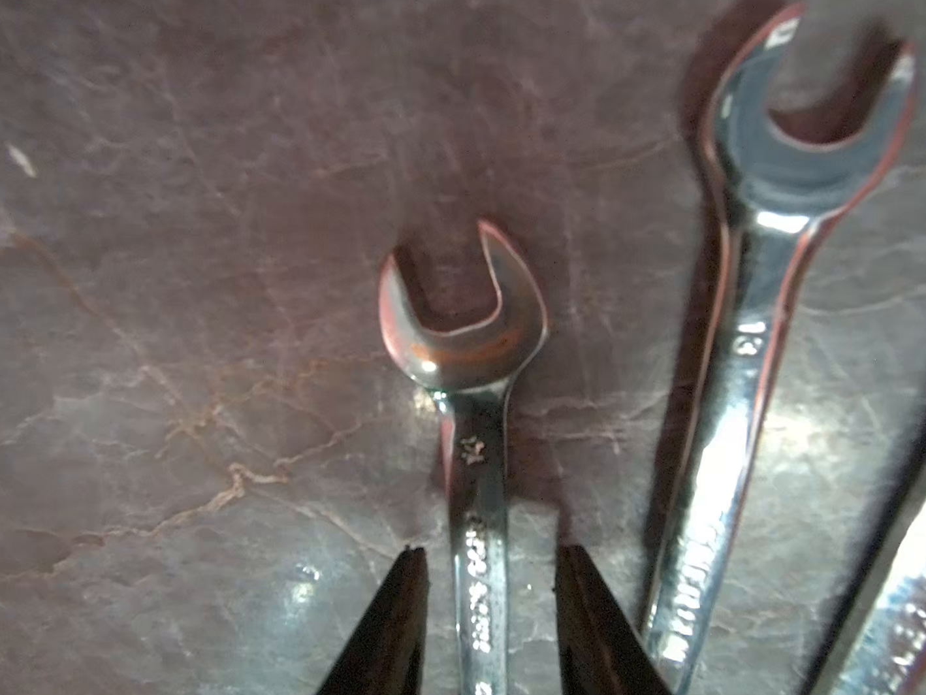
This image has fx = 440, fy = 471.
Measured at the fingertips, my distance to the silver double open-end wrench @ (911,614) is 8.4 cm.
